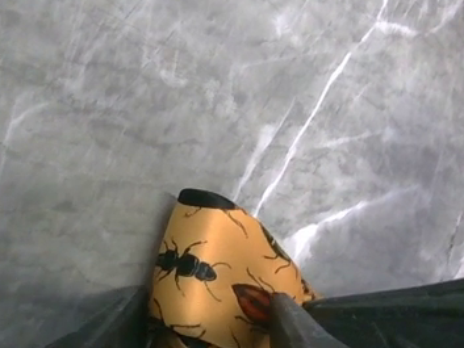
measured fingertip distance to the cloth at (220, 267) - 1.5 centimetres
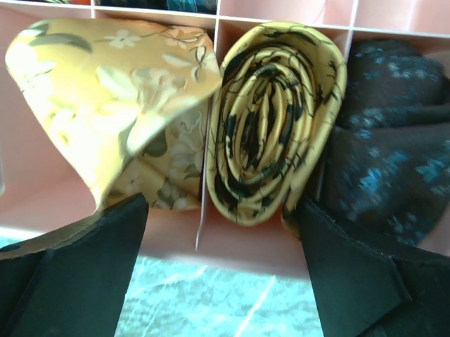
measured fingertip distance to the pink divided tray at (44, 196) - 11.5 centimetres
